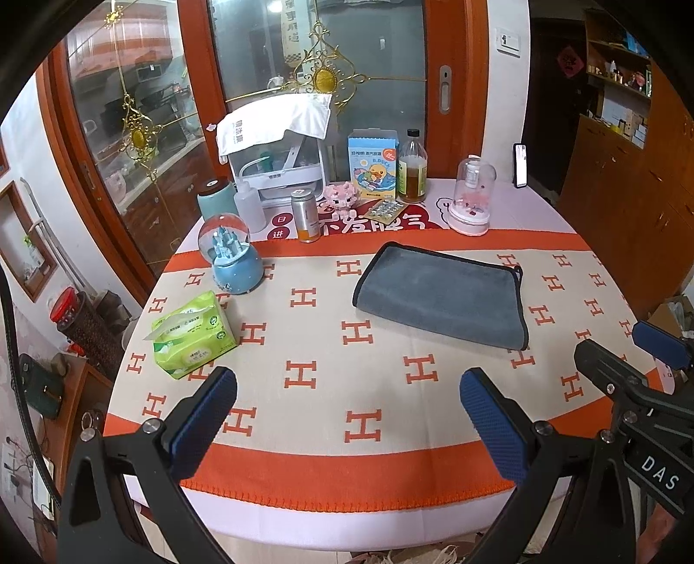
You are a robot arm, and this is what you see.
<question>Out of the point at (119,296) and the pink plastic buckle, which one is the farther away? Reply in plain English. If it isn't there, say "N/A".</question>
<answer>N/A</answer>
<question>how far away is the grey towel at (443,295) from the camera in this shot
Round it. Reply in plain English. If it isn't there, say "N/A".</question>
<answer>The camera is 44cm from the grey towel at (443,295).</answer>
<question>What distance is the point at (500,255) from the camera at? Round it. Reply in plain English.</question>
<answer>52cm, roughly.</answer>
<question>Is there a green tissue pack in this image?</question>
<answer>Yes</answer>
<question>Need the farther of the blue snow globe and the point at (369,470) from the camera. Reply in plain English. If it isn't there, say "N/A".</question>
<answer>It's the blue snow globe.</answer>
